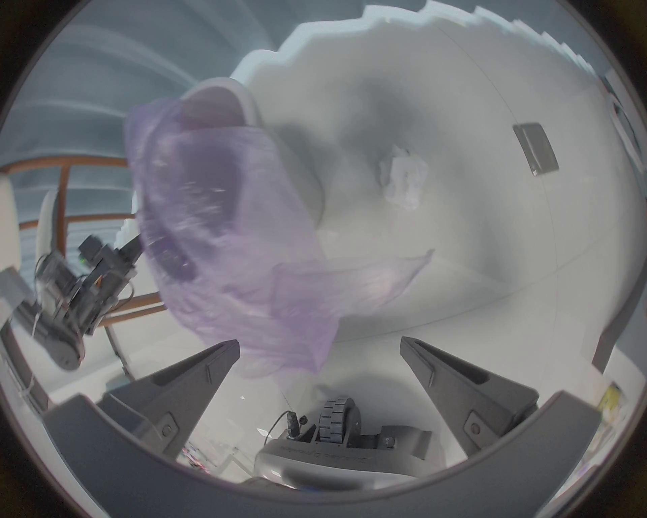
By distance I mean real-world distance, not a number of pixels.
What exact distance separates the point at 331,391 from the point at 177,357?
2.682 feet

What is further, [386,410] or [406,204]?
[386,410]

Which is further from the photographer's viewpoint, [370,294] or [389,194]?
[370,294]

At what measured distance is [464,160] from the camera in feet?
0.808

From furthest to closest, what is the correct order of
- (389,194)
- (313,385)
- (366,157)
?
(313,385) → (366,157) → (389,194)

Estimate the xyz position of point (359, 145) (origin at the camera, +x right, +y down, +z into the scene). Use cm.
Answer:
(7.2, -22.2, 30.3)

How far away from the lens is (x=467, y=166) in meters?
0.247

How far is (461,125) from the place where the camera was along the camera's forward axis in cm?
23.3

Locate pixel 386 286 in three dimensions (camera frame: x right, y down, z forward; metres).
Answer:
(0.122, 0.053, 0.328)

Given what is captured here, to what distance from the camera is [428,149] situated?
26.6cm

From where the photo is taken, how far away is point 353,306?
352 mm

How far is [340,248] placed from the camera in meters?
0.346

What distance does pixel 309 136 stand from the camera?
32.7 centimetres

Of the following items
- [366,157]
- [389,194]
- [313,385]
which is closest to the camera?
[389,194]

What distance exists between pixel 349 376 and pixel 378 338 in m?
0.132

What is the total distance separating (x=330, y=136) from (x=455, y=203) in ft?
0.917

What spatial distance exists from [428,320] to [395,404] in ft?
0.820

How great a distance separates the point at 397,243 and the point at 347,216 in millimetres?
108

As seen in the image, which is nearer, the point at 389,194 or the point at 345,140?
the point at 389,194

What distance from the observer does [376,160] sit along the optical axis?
29.9 centimetres

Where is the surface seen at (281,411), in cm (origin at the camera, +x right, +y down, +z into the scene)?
(-13.8, 50.0, 45.8)

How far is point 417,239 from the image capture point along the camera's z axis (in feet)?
0.981

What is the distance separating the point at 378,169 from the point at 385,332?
32.4 centimetres
